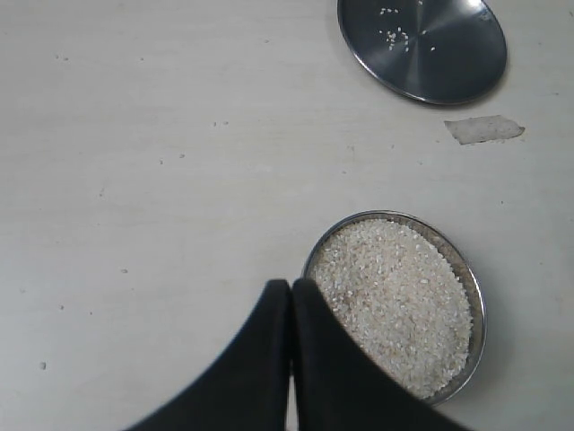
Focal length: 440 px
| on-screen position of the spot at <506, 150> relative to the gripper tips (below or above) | above |
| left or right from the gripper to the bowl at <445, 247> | right |
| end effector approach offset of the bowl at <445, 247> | 0.215 meters |
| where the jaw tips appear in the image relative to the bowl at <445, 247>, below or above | below |
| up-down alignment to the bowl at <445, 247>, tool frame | down 0.091 meters |
